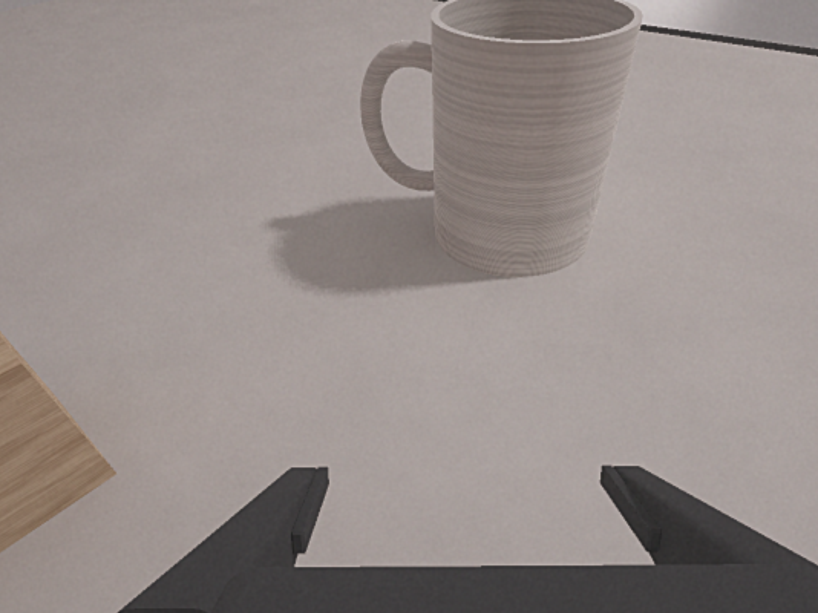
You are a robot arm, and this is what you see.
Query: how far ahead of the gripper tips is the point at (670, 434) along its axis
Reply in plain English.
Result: Approximately 57 mm.
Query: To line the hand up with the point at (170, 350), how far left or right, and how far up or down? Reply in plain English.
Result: It needs 115 mm left and 4 mm up.
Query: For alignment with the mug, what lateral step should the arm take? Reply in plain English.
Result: Just about 25 mm right.
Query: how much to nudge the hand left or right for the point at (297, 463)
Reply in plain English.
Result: Just about 52 mm left.
